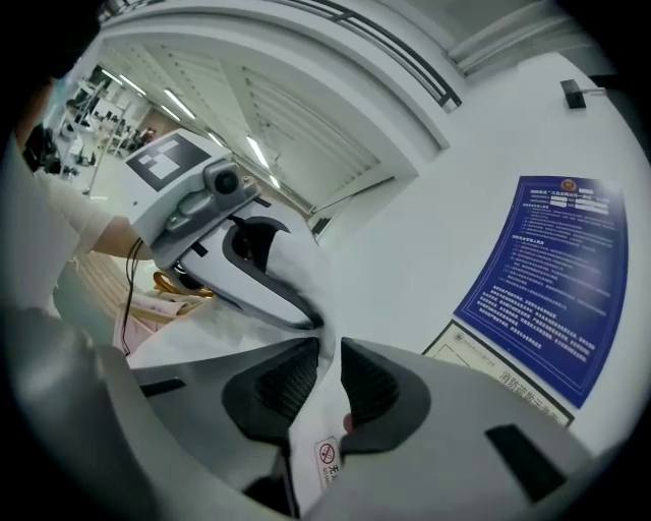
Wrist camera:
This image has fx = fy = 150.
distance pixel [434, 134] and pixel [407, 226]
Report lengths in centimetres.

72.3 centimetres.

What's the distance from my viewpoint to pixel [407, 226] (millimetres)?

608 millimetres.

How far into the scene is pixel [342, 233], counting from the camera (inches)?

53.0 inches.

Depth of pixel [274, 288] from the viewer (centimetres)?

10.5 centimetres.

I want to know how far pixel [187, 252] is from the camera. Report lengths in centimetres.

10.0 centimetres.

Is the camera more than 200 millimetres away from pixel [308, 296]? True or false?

False.

